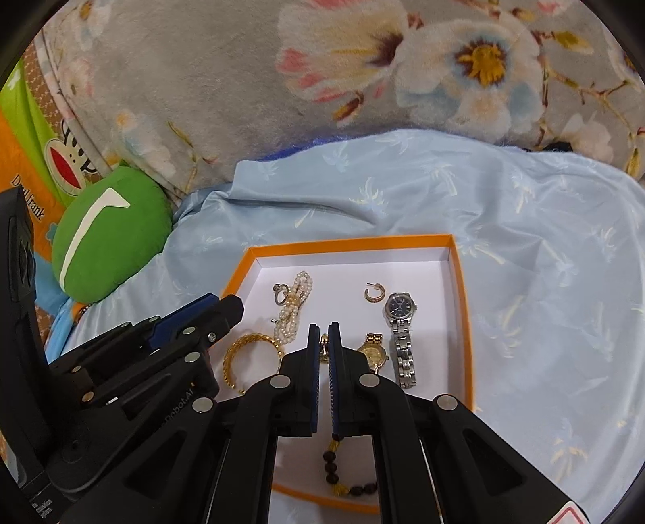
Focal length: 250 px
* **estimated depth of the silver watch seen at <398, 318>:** 182 mm
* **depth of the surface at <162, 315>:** 272 mm
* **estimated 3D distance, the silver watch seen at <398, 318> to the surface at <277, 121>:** 321 mm
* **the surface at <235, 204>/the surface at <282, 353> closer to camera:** The surface at <282, 353>
